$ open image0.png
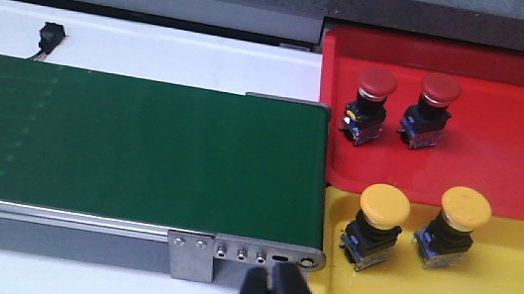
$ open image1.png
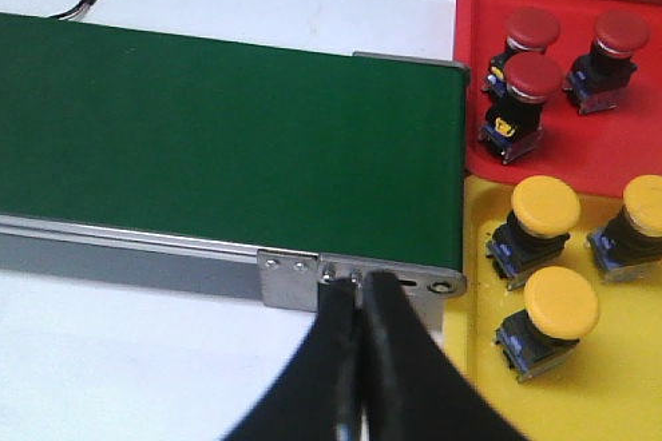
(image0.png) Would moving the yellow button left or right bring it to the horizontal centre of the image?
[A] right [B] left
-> [B] left
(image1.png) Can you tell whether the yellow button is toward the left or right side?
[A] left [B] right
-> [B] right
